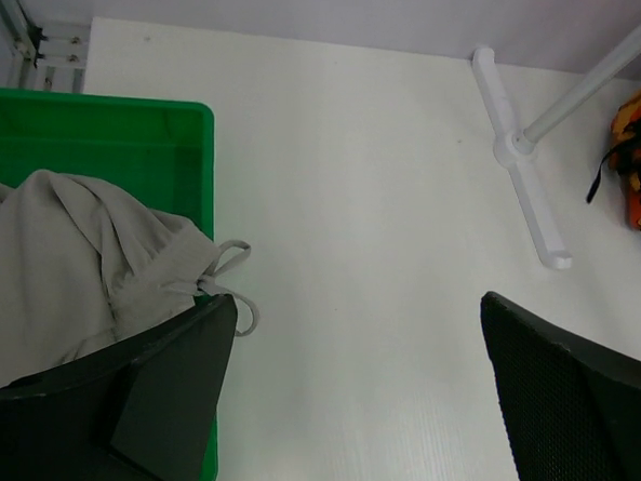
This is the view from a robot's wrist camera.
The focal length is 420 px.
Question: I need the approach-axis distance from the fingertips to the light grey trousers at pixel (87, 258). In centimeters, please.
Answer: 11.6cm

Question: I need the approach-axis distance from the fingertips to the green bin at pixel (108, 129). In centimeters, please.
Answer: 29.8cm

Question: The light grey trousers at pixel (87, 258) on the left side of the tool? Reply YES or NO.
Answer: YES

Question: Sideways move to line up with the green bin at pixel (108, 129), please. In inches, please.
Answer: left: 10.3in

